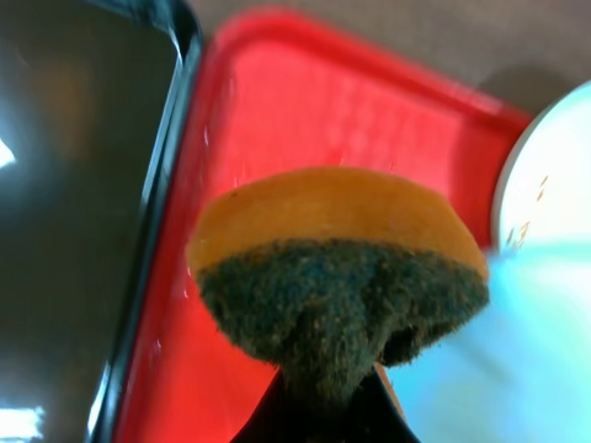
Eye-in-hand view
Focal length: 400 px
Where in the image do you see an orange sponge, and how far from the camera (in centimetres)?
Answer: (x=335, y=266), 6.0 cm
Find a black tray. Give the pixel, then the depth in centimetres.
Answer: (x=46, y=185), 21.1 cm
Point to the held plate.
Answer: I'd need a view that shows the held plate, and this one doesn't.
